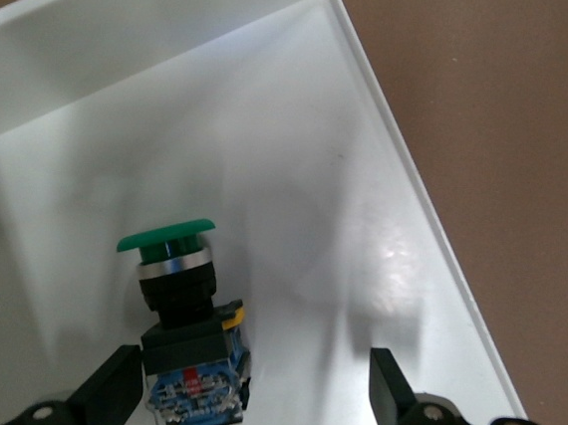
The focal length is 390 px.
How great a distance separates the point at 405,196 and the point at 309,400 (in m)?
0.10

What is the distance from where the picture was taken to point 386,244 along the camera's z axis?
16.7 cm

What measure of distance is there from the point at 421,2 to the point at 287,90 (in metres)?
0.14

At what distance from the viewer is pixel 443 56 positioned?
0.24 meters

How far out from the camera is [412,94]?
0.24 meters

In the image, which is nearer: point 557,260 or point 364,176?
point 364,176

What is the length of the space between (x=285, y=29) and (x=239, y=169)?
2.65 inches

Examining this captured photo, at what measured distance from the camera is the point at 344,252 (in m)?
0.17

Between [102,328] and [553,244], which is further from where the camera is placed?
[553,244]

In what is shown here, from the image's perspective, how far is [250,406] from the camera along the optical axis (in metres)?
0.17

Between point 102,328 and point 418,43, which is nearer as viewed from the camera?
point 102,328

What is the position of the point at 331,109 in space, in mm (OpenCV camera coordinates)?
(21, -46, 172)

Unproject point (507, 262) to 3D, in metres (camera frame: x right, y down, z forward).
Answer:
(0.137, 0.030, 0.233)

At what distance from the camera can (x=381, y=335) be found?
6.49 inches

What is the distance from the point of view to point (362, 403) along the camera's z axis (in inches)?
6.45

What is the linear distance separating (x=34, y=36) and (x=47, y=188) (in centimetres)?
7.1

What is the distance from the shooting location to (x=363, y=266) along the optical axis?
167 mm
